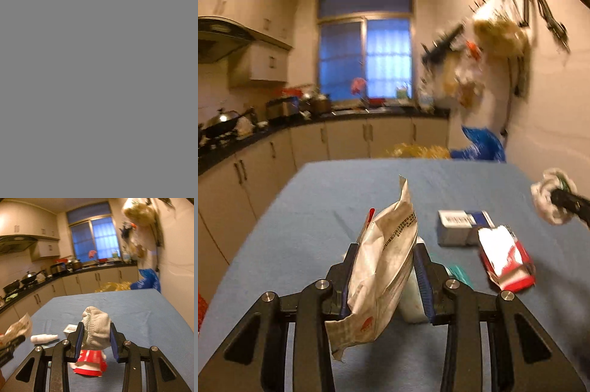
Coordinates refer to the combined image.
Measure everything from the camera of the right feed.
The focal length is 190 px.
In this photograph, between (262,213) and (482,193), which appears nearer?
(482,193)

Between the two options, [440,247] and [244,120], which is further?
[244,120]

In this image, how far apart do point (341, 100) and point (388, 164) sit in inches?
73.94

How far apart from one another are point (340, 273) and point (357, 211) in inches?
9.39

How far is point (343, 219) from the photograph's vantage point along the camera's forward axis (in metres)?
0.293

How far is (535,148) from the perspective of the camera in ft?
1.817

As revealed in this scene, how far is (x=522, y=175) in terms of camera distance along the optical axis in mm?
506

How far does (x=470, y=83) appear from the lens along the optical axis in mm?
887

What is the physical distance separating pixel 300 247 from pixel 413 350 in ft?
0.643

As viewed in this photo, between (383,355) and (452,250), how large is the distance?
0.163 meters

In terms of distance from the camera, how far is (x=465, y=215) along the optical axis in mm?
249

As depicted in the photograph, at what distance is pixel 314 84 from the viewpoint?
169.1 centimetres

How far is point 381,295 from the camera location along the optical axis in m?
0.083

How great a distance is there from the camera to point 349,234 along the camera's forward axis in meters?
0.261

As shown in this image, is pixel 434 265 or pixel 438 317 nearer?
pixel 438 317

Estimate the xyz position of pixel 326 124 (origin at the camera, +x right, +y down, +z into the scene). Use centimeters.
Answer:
(-57.9, -61.9, 143.9)

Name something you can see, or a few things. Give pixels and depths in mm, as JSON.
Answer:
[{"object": "torn red carton", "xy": [504, 260], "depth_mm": 182}, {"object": "blue-and-white box", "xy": [463, 227], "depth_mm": 229}, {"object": "table", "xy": [316, 217], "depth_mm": 294}, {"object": "crumpled wrapper", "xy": [383, 271], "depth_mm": 93}]

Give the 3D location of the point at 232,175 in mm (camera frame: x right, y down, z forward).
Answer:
(-892, -121, 725)
